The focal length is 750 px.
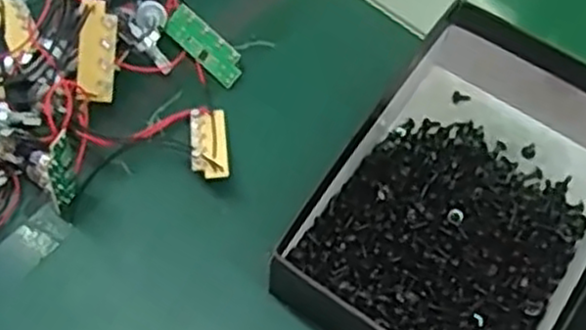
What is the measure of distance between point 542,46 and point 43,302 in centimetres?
26.1

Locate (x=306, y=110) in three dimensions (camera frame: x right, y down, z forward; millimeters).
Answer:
(7, -28, 387)

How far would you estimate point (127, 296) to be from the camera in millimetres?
345

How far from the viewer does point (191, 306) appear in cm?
34.4

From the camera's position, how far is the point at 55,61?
36.8 cm

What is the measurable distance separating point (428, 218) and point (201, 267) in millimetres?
110

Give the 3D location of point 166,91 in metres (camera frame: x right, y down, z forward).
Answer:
(-0.065, -0.038, 0.386)

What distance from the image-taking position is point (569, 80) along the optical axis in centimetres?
35.7

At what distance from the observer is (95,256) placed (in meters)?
0.35

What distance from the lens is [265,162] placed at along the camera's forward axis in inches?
14.73

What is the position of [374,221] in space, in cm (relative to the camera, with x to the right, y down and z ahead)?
(3.8, 2.7, 35.0)

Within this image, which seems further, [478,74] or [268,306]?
[478,74]

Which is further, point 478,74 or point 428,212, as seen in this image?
point 478,74

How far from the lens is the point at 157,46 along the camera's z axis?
37.8 centimetres

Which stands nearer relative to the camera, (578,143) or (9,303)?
(9,303)

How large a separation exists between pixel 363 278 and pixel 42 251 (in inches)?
5.99

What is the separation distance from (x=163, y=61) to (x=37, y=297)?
5.22 inches

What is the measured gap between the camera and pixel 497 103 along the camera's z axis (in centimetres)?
39.5

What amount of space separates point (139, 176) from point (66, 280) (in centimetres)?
6.2

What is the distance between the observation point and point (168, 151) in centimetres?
37.6

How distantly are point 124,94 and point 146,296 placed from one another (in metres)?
0.10
